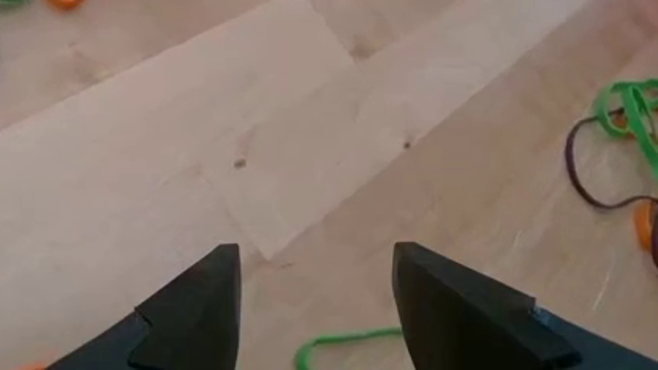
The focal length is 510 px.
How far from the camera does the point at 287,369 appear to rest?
18.8 cm

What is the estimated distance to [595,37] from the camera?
35.0 centimetres

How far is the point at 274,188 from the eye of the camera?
0.208m

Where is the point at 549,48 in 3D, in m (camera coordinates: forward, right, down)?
(0.323, 0.131, -0.082)

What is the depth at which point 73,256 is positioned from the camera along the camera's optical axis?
164mm

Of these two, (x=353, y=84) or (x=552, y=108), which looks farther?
(x=552, y=108)

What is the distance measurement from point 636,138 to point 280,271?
244mm

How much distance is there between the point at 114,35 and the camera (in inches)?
7.68

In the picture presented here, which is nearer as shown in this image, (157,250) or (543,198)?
(157,250)

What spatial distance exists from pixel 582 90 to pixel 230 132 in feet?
0.748

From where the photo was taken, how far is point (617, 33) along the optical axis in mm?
364

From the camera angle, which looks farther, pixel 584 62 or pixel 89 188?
pixel 584 62

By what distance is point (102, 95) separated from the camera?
0.608 feet

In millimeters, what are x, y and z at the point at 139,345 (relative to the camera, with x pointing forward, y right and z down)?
(61, -23, 20)

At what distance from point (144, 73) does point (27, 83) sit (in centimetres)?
4.3

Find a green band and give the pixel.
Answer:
(359,366)

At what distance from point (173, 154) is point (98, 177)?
0.029 meters

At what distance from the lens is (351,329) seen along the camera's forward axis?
20.5cm
